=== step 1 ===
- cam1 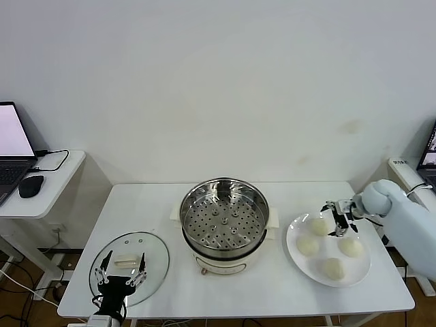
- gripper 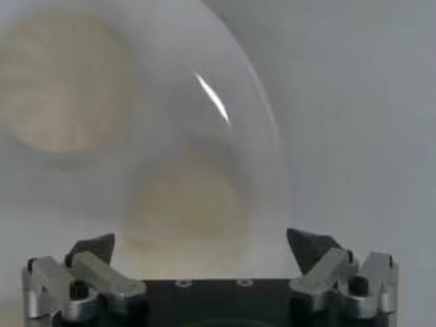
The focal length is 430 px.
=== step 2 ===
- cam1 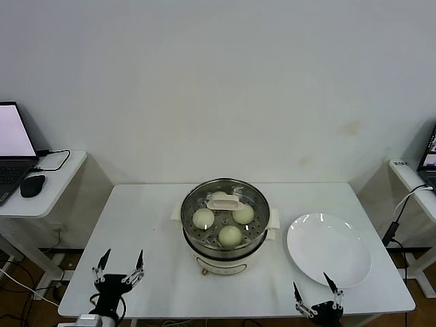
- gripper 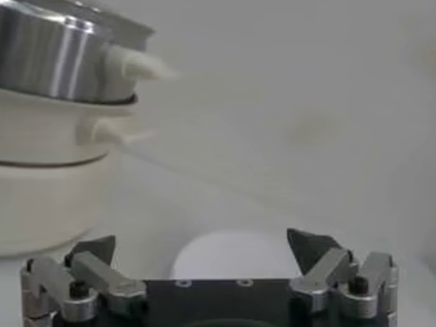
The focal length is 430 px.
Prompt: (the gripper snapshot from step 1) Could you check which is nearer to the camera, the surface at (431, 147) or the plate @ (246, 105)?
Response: plate @ (246, 105)

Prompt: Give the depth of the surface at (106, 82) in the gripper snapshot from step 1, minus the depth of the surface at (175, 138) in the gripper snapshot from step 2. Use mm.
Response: -482

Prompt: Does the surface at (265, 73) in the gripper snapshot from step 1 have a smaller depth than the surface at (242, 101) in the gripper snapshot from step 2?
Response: yes

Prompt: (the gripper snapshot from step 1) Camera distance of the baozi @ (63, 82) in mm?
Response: 243

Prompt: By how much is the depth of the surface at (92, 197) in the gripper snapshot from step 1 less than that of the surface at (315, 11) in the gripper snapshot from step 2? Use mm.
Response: 421

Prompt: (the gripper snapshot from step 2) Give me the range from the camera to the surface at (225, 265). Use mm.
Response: 460

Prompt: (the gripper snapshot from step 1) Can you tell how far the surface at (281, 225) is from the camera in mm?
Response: 296

